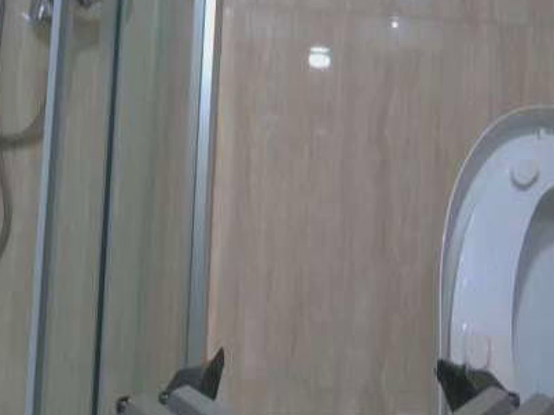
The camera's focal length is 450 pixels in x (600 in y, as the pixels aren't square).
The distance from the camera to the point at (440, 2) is 934 mm.
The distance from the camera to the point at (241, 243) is 884 mm.
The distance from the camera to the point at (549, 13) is 905 mm.
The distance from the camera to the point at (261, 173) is 907 mm.
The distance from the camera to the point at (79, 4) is 534 mm.
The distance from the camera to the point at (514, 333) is 594 mm.
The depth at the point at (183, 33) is 864 mm.
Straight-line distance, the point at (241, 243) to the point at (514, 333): 503 mm.
